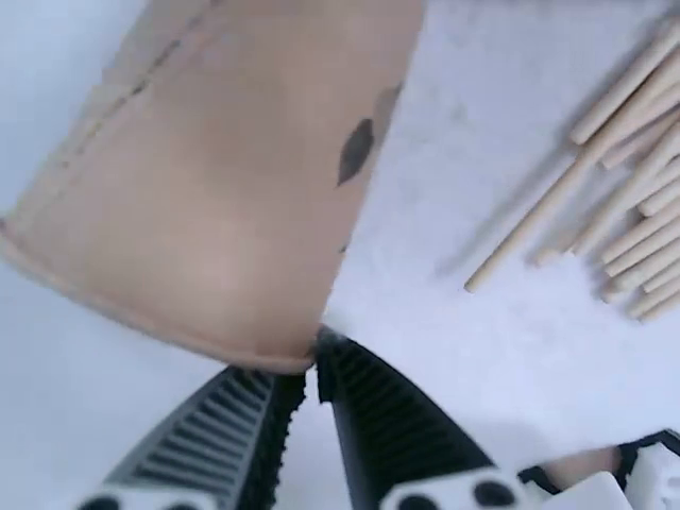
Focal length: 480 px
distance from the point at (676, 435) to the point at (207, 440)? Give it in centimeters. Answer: It's about 20 centimeters.
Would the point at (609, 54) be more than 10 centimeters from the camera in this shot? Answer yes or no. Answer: yes
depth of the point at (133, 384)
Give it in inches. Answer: It's about 9 inches away.
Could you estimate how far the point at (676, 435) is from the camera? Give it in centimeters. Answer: Looks like 21 centimeters.
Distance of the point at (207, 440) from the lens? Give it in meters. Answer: I'd say 0.12 meters.
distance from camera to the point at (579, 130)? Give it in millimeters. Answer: 151 millimeters, roughly.
